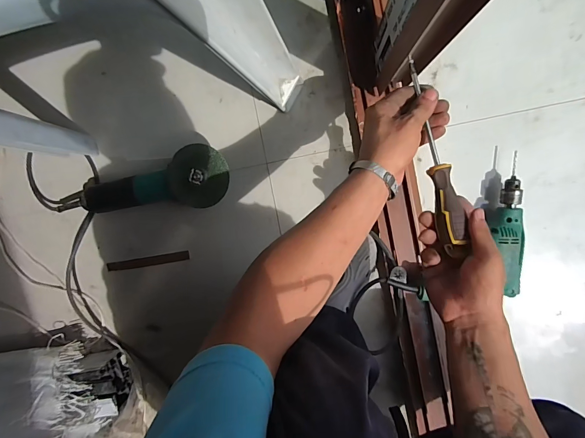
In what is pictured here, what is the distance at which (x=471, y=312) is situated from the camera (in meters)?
0.352

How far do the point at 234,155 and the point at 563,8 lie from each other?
0.564 meters

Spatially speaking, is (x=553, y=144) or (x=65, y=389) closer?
(x=553, y=144)

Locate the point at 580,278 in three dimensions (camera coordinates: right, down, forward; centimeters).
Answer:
(48.5, 10.1, 57.9)

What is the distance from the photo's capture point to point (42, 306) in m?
0.707

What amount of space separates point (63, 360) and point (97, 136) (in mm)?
422

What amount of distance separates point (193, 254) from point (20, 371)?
0.430 meters

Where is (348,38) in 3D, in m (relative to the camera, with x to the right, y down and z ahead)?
(0.088, -0.287, 0.544)

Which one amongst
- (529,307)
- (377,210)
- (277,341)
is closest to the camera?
(277,341)

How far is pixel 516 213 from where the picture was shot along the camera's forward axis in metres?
0.534

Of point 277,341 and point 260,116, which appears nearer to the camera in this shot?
point 277,341

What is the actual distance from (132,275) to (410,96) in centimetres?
57.5

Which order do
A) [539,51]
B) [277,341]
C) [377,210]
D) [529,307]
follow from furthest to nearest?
[529,307]
[539,51]
[377,210]
[277,341]

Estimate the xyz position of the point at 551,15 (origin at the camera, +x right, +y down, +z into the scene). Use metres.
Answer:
(0.400, -0.316, 0.531)

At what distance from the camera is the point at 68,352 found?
0.644 meters

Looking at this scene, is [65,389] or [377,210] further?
[65,389]

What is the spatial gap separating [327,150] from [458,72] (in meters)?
0.241

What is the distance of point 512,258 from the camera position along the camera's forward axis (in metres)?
0.529

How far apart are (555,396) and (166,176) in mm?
748

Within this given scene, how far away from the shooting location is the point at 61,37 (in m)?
0.640

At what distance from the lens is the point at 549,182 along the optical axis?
569 millimetres

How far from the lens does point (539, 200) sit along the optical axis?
57.5 cm

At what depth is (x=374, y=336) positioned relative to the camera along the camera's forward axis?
60.8 cm
